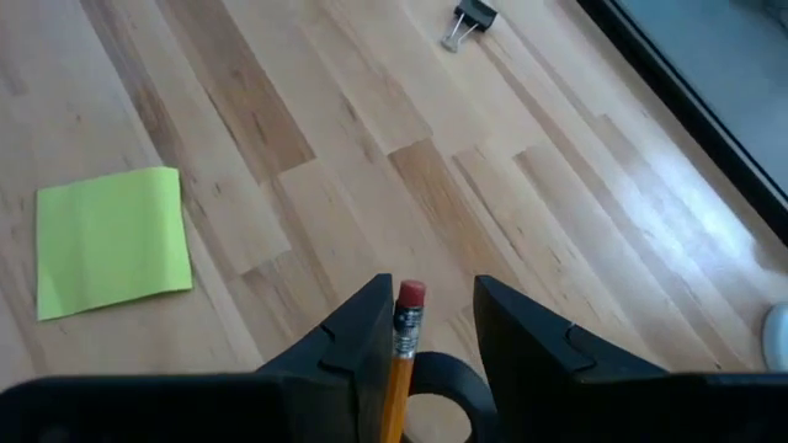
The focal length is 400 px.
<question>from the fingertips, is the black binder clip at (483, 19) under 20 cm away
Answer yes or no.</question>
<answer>No.</answer>
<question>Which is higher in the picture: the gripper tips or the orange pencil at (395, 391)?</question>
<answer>In the picture, the gripper tips appear higher than the orange pencil at (395, 391).</answer>
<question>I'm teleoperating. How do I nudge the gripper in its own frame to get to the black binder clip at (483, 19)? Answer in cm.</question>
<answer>The gripper should go 6.1 cm right, 10.0 cm up and 29.8 cm forward.</answer>
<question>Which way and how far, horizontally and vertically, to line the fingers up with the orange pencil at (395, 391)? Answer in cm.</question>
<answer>It needs 1.2 cm left and 1.8 cm down.</answer>
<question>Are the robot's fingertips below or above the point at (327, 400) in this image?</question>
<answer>The robot's fingertips appear above the point at (327, 400) in the image.</answer>
